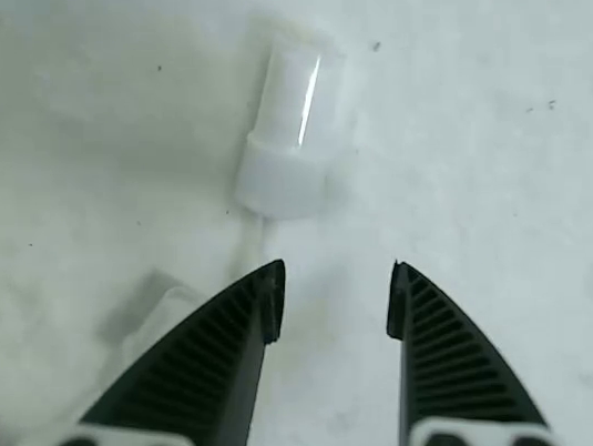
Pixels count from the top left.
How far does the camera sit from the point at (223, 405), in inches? 3.5 in
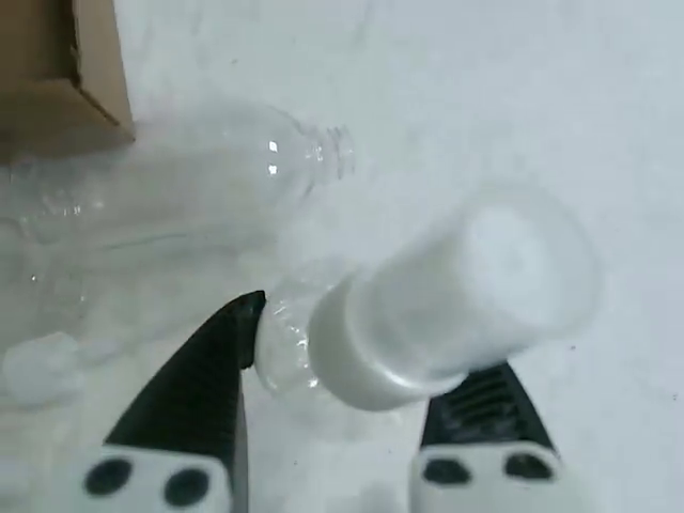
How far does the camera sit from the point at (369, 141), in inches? 8.2 in
